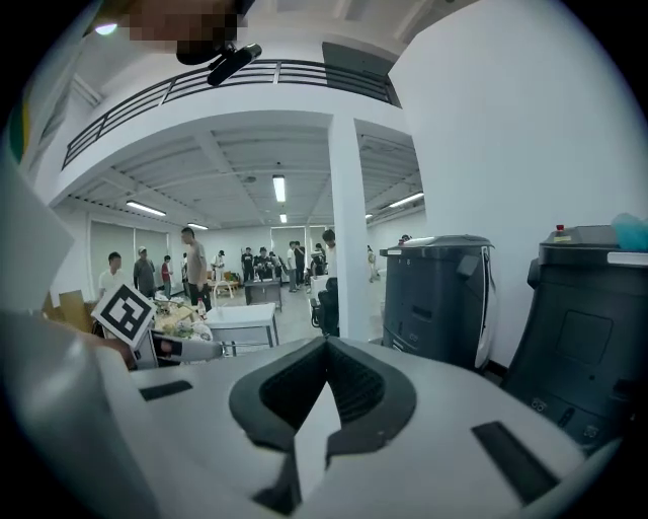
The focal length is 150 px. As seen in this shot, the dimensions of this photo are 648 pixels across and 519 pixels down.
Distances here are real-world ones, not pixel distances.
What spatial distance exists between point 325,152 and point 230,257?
13.402 ft

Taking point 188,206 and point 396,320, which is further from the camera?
point 188,206

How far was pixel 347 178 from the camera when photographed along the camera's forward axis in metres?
1.19

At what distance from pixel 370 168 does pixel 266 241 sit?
135.98 inches

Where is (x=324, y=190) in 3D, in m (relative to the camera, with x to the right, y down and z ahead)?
(-0.055, -1.693, 3.473)

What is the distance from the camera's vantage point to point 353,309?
4.092ft

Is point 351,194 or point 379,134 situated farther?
point 379,134

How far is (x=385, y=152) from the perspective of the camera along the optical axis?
208.4cm

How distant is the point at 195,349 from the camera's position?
0.16 meters

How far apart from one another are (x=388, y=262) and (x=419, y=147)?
1.47m

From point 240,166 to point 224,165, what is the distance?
1.169 feet

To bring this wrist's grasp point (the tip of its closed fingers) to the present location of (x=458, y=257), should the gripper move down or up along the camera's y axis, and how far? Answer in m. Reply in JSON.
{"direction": "up", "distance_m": 0.066}

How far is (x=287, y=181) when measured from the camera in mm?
2992

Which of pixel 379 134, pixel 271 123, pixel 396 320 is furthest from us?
pixel 379 134

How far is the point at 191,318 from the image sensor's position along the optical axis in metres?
1.46

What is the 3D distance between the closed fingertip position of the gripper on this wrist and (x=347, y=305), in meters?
1.19

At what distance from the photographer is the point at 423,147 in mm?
1279

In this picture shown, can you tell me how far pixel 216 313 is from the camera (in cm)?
116.9

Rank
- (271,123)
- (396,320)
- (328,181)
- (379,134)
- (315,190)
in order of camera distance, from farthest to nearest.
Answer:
(315,190) → (328,181) → (379,134) → (271,123) → (396,320)

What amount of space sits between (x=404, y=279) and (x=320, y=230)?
3.83 m

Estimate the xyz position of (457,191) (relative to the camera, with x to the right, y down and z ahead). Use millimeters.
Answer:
(1167, -625, 1058)

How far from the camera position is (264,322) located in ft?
3.79

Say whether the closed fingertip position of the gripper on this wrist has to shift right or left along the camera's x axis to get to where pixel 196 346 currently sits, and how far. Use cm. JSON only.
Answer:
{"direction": "left", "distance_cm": 17.3}

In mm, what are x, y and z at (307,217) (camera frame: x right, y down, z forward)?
(-577, -1286, 4424)

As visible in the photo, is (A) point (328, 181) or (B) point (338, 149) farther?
(A) point (328, 181)

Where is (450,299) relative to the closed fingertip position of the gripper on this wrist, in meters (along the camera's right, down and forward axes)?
(0.573, 0.125, 0.476)

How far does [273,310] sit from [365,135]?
217.3 cm
